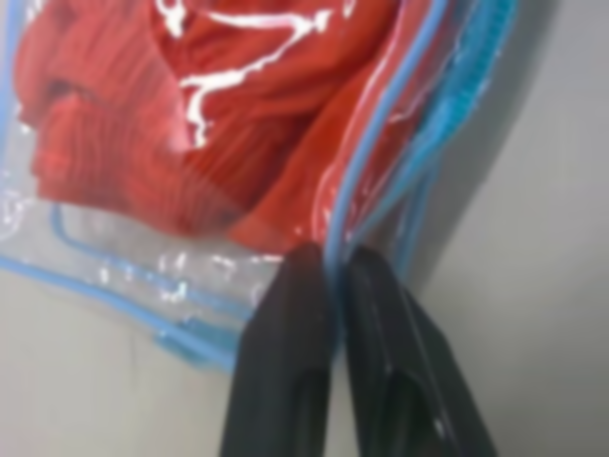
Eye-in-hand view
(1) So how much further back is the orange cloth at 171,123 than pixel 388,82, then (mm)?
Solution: ~31 millimetres.
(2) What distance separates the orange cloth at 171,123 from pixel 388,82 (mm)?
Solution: ~69 millimetres.
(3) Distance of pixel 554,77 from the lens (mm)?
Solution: ~103 millimetres.
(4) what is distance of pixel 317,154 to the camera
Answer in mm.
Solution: ~100 millimetres.
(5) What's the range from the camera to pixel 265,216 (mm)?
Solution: ~110 millimetres.
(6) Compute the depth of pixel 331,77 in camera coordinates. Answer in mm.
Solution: ~99 millimetres.
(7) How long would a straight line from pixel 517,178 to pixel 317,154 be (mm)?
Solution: ~59 millimetres.
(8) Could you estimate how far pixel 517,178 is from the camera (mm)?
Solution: ~108 millimetres.
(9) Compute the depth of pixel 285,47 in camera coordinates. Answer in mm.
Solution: ~103 millimetres.
